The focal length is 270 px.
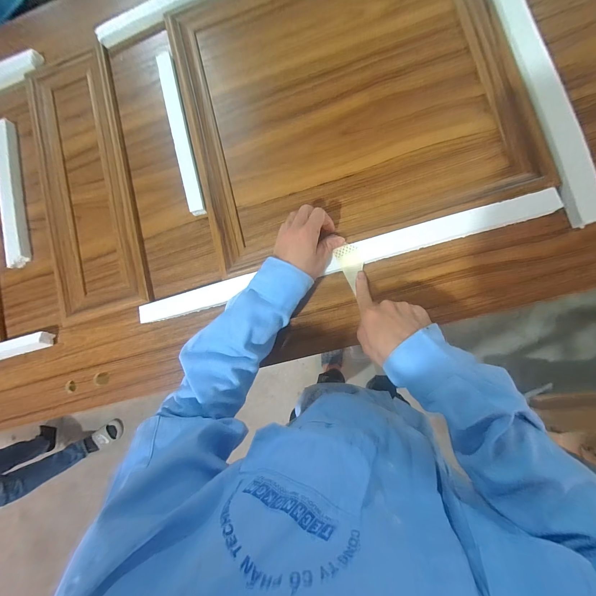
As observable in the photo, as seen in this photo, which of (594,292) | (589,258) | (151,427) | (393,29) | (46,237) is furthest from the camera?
(594,292)

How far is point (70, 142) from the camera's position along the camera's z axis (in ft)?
1.652

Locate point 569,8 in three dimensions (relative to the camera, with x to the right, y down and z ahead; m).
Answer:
(0.408, -0.434, 0.401)

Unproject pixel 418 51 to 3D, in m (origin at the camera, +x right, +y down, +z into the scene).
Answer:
(0.194, -0.396, 0.430)

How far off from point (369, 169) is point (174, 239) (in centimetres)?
35.1

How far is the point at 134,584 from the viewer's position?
0.162 m

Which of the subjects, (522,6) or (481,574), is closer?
(481,574)

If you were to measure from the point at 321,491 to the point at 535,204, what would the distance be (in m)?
0.453

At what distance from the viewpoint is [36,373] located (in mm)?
492

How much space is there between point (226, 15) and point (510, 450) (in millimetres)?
766

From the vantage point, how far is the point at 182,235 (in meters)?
0.471

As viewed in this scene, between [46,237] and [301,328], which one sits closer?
[301,328]

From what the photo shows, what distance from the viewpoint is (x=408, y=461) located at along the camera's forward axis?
0.314m

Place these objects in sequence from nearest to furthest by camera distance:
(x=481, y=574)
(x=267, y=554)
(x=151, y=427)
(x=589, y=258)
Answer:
(x=267, y=554) → (x=481, y=574) → (x=151, y=427) → (x=589, y=258)

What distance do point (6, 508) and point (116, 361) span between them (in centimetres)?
199.1

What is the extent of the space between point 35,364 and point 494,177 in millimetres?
827

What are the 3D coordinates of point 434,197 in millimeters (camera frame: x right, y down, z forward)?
(209, -154, 409)

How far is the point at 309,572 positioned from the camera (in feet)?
0.579

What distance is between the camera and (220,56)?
47.6cm

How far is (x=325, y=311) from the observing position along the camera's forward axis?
42.5 cm

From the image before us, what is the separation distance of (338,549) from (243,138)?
1.792ft

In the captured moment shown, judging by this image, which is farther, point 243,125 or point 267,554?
point 243,125

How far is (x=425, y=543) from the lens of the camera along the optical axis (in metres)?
0.207
